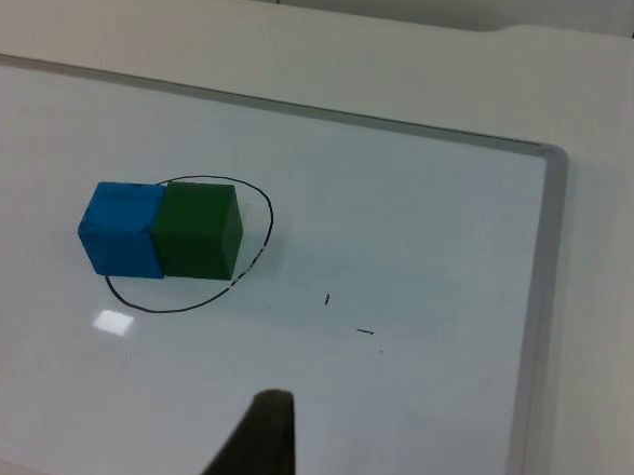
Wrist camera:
What's the as-the-crow-flies distance from the point at x=444, y=306 to the point at x=310, y=87, in meters? Roughly is fine.

0.28 meters

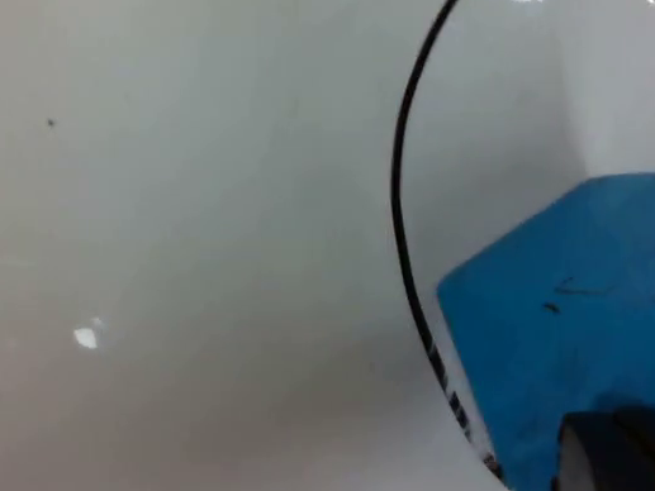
What's the as-the-crow-flies distance from the point at x=275, y=151 to the point at x=356, y=218, in meters? Roughly is fine.

0.02 meters

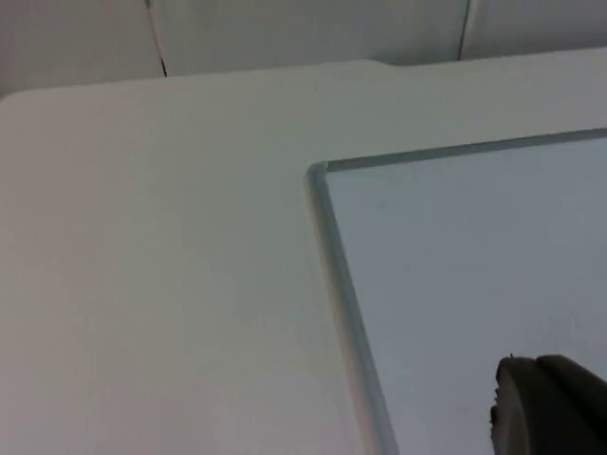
What's the as-the-crow-flies distance from the point at x=396, y=304 to the point at x=13, y=140, in meters? Roughly is fine.

0.46 meters

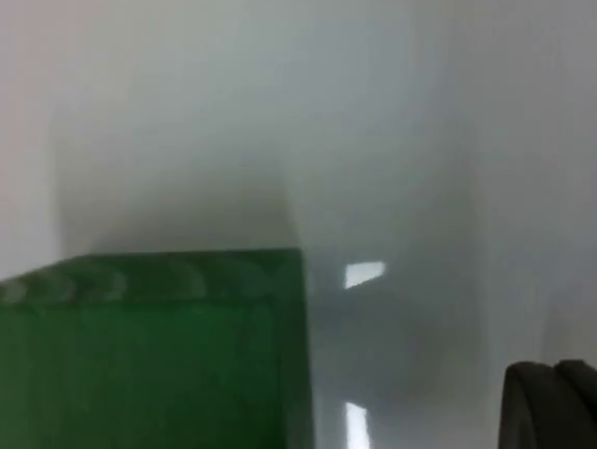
What's the as-the-crow-flies distance from the point at x=518, y=21 to the point at x=464, y=220, in meters? Roughly is fine.

0.04 meters

